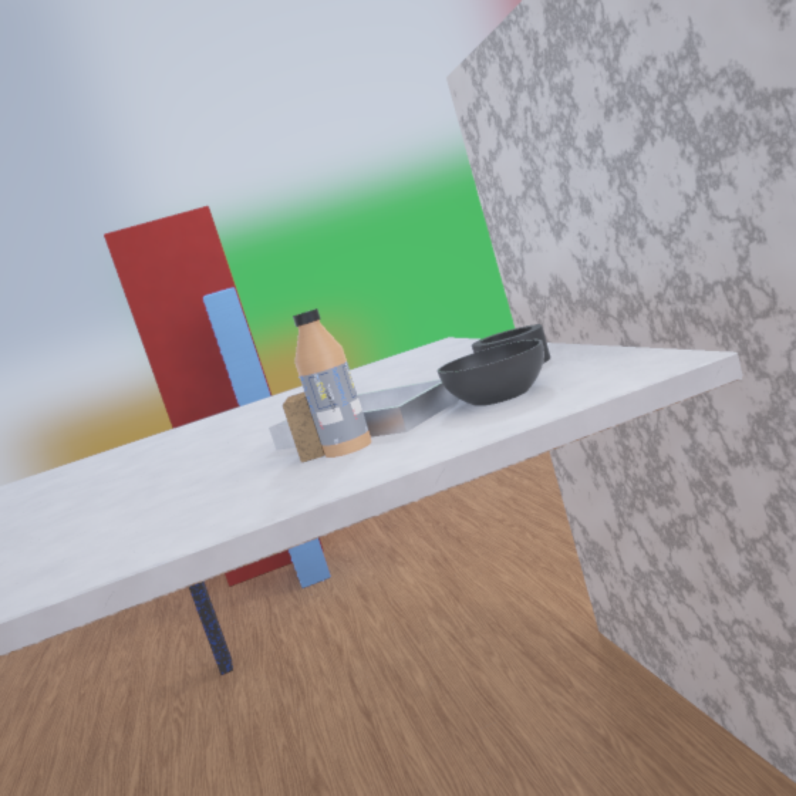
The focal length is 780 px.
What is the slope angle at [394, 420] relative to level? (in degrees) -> approximately 89°
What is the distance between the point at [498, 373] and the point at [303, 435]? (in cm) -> approximately 24 cm
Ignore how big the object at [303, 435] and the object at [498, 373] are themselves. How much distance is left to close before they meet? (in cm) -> approximately 16 cm
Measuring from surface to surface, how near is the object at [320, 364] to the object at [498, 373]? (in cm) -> approximately 10 cm
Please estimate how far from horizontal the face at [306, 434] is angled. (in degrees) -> approximately 90°
